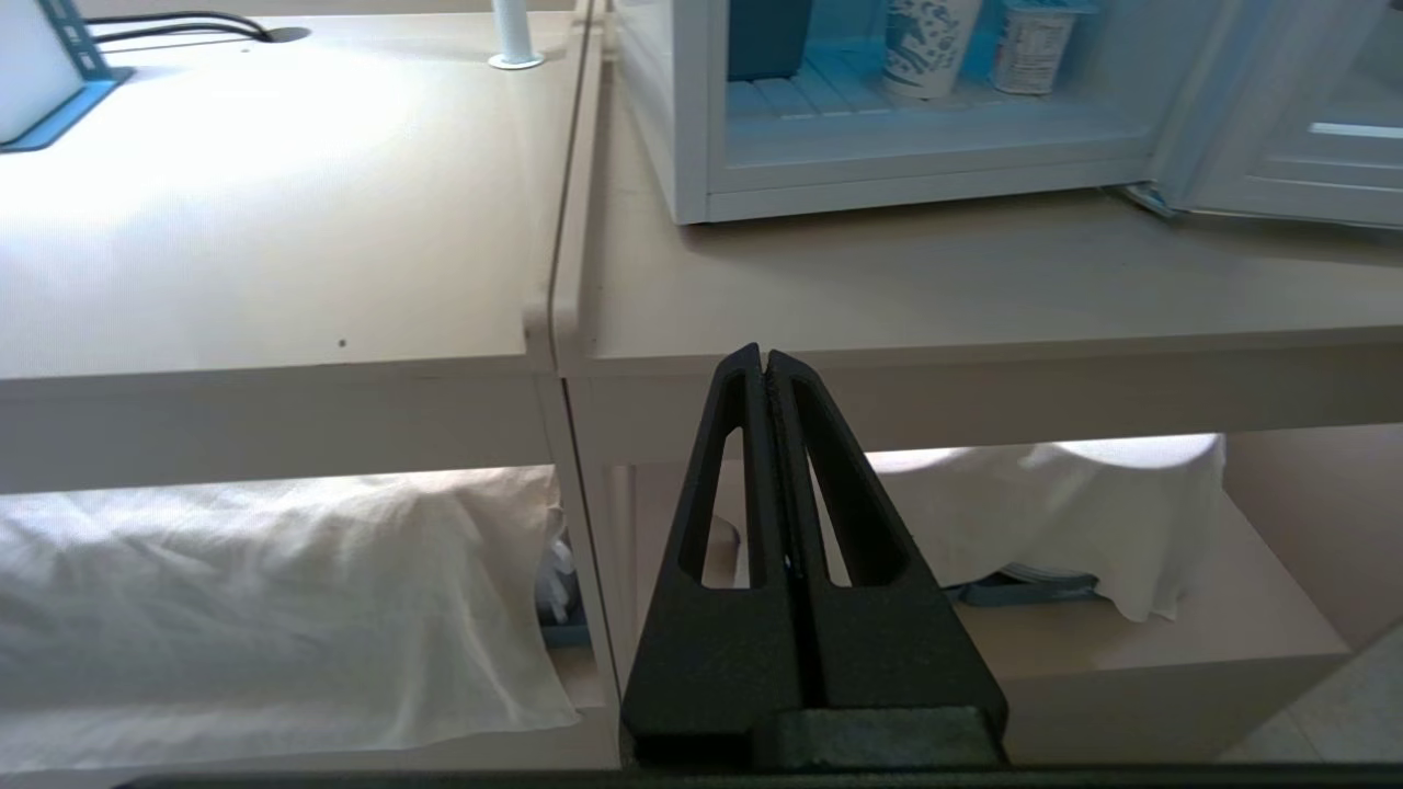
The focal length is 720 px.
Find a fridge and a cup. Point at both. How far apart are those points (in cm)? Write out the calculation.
Fridge: at (1215, 105), depth ≈ 45.2 cm
Cup: at (937, 56), depth ≈ 50.4 cm
Offset in the image plane ≈ 16.9 cm
Depth offset = 50.4 - 45.2 = 5.2 cm
Straight-line distance = √(offset in the image plane² + depth offset²) = √(16.9² + 5.2²) = 17.7 cm
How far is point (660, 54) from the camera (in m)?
0.443
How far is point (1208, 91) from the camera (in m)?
0.455
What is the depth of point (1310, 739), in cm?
110.0
